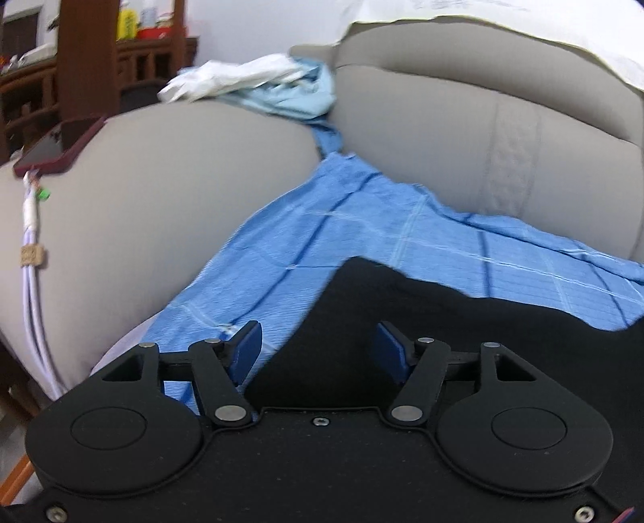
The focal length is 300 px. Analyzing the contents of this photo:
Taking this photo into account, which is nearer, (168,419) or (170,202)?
(168,419)

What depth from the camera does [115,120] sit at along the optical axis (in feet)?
1.08

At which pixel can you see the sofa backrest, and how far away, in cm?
(483, 141), 42.5 cm

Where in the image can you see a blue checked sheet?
[322,241]

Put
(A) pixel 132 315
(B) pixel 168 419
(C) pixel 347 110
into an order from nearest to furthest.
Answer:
(B) pixel 168 419 → (A) pixel 132 315 → (C) pixel 347 110

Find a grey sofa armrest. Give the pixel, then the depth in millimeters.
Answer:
(161, 201), 286 millimeters

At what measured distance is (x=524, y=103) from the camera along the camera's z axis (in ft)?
1.29

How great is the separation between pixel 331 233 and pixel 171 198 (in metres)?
0.19

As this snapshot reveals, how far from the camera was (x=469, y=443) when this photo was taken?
0.05 m

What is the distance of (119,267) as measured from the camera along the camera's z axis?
0.23 meters

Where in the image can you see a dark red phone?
[60, 147]

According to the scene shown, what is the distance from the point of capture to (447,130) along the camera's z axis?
17.71 inches

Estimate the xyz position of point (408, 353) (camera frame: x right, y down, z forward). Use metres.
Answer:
(0.031, 0.036, 0.100)

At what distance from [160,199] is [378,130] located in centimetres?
39.0

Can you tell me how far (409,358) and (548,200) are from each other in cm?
47.5

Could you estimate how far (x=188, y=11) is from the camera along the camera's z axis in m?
0.88

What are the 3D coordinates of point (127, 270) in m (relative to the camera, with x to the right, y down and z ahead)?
(-0.182, 0.016, 0.238)

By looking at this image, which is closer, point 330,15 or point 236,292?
point 236,292

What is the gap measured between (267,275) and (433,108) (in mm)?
403

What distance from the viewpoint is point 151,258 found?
0.26 meters

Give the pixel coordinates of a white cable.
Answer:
(30, 213)

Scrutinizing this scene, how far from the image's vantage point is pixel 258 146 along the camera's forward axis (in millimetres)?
415
